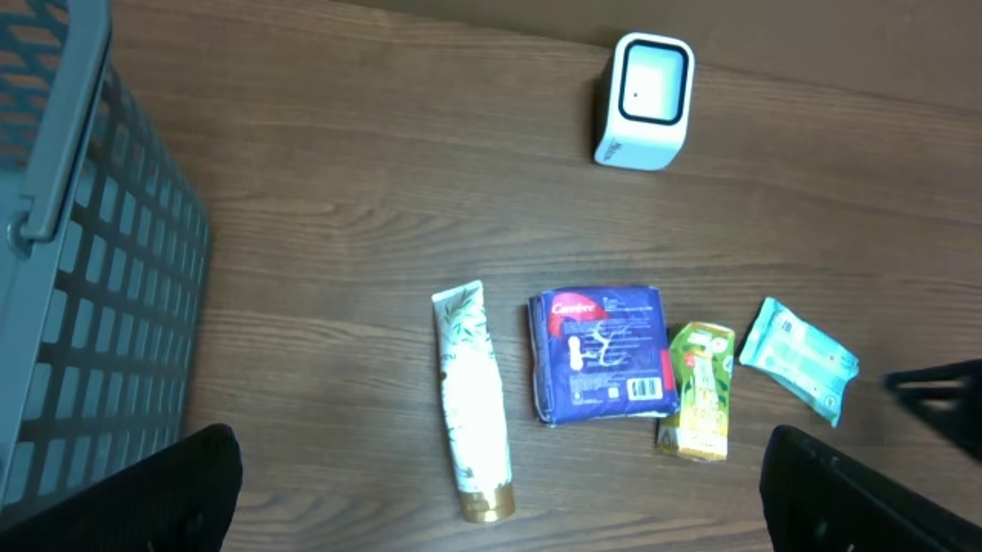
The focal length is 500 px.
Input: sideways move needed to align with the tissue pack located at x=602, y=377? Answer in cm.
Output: 9.9 to the right
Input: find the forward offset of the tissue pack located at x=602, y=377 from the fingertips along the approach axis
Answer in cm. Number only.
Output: 29.9
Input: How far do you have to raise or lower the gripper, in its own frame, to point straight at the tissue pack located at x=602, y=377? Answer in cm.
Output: 21.1 down
